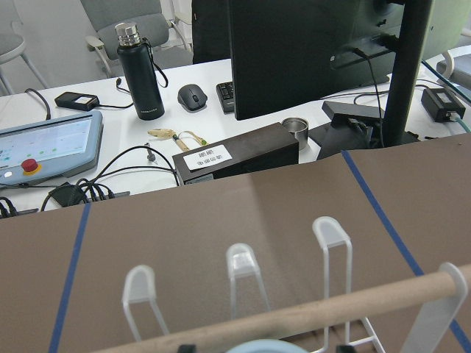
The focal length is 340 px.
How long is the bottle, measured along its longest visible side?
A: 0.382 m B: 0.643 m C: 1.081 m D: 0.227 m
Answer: D: 0.227 m
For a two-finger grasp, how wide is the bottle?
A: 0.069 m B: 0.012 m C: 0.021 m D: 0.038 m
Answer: A: 0.069 m
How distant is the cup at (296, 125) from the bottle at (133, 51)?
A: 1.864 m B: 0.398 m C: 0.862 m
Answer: B: 0.398 m
